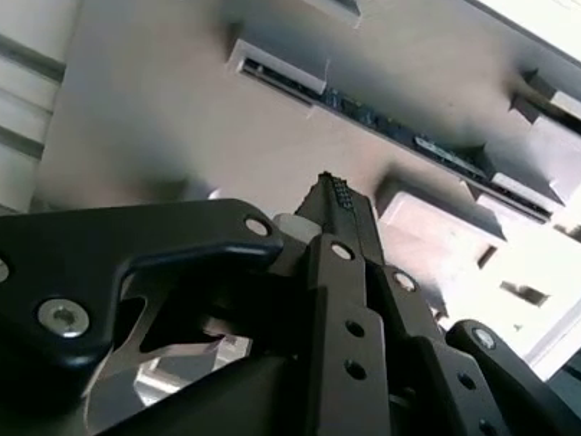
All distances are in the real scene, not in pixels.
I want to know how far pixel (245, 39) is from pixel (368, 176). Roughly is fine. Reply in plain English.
It's about 81 mm.
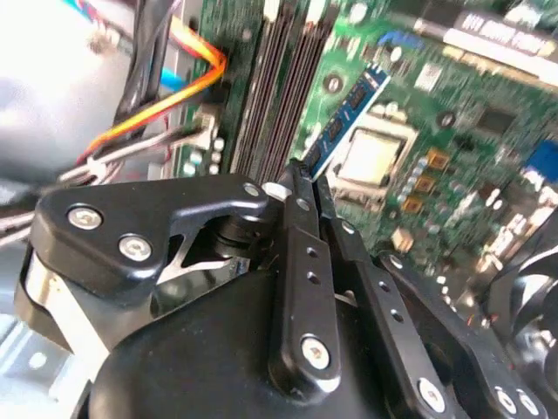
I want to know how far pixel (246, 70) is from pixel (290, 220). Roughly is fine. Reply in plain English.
It's about 120 mm.
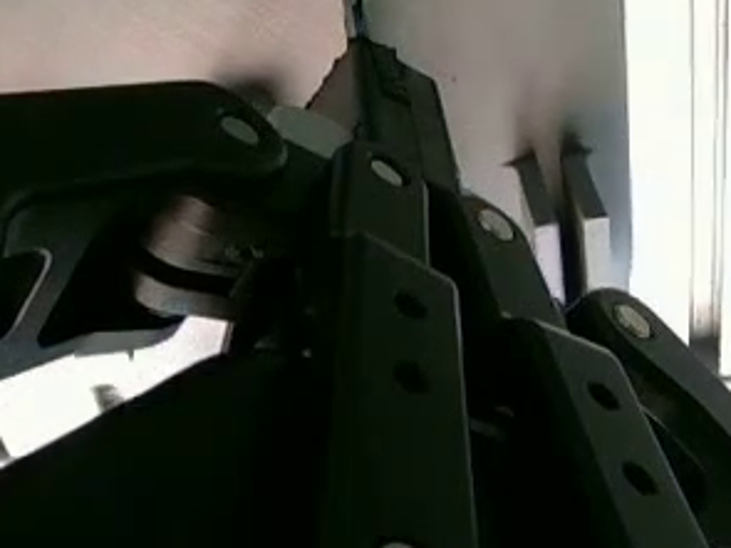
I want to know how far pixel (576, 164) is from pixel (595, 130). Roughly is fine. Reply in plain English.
It's about 9 mm.
